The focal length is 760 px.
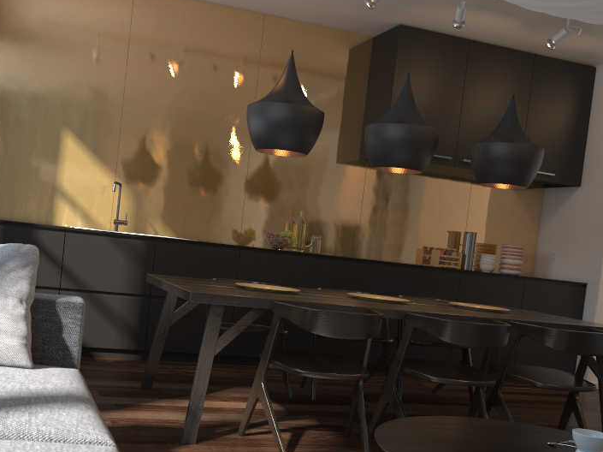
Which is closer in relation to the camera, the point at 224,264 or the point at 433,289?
the point at 224,264

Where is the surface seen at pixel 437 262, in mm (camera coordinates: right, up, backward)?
(1193, -325, -6759)

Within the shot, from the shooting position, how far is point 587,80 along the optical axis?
6943 mm

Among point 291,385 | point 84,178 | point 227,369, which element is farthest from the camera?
point 84,178

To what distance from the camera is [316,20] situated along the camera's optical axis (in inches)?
252

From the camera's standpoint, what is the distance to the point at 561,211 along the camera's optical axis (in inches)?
281

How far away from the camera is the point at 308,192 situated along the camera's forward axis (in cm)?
649

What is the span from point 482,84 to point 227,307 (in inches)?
114

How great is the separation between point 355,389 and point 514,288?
10.3ft

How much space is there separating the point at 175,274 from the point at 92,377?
3.63 ft

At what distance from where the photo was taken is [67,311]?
265 cm

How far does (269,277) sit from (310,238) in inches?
38.4

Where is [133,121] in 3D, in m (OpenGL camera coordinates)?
(-1.32, 0.81, -5.92)

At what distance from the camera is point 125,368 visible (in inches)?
193

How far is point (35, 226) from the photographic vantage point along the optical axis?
5012 mm

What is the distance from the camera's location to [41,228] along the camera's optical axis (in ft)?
16.5

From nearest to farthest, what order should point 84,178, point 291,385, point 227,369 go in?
point 291,385 < point 227,369 < point 84,178

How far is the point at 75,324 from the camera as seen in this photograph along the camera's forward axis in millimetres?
2665

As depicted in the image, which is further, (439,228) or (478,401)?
(439,228)

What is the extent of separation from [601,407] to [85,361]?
3188 millimetres

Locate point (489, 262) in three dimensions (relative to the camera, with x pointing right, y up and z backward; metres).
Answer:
(1.68, -0.33, -6.89)

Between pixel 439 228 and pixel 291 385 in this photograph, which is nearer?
pixel 291 385

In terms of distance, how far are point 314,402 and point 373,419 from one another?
80cm
